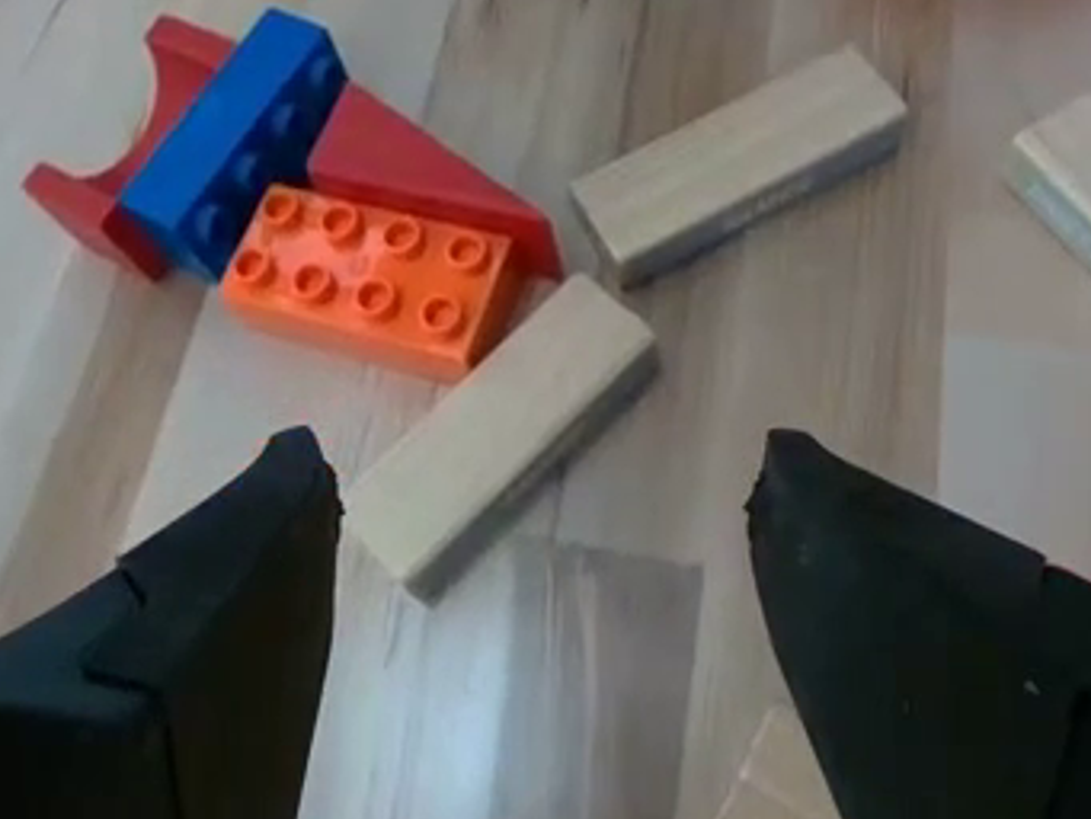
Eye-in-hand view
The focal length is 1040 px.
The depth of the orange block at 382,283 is 0.233 m.
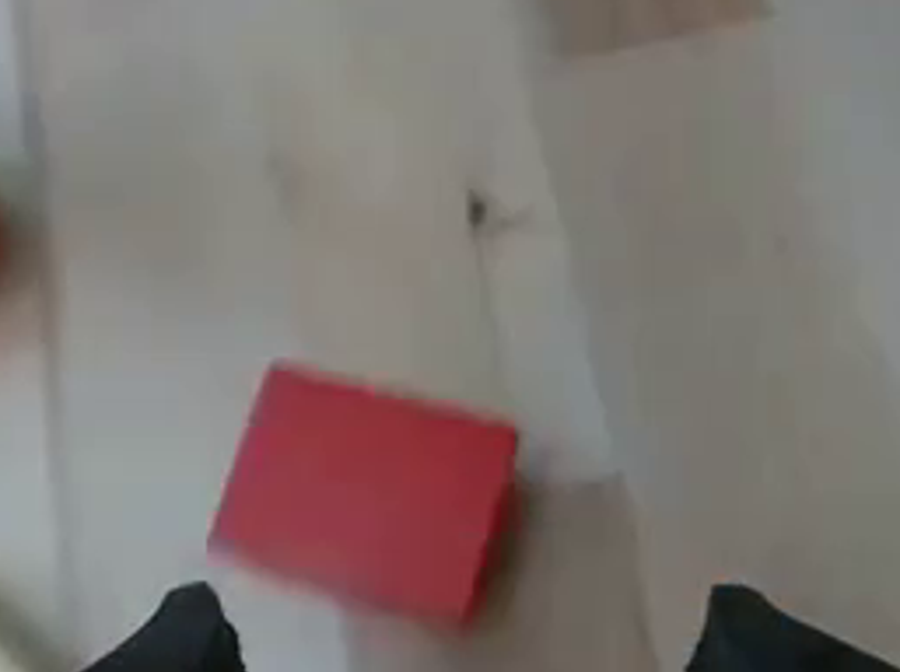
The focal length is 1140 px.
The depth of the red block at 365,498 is 0.159 m.
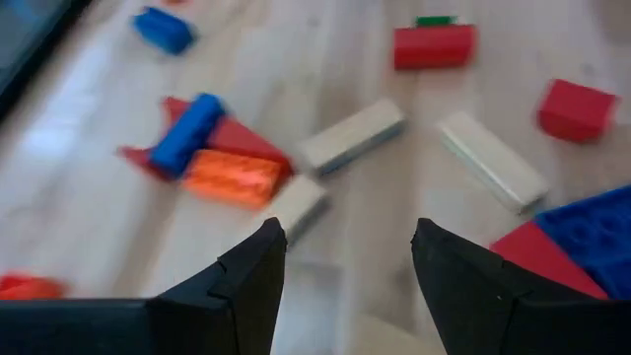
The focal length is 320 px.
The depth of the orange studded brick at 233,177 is 0.219 m.
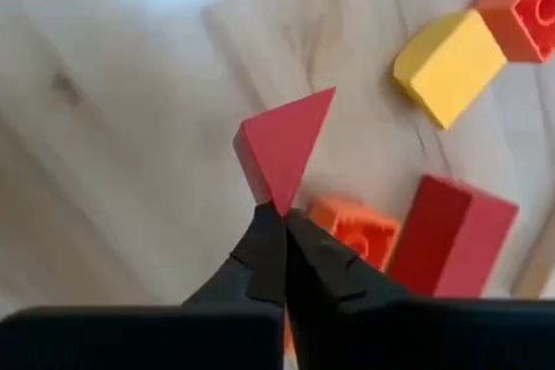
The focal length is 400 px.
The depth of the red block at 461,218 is 0.165 m.
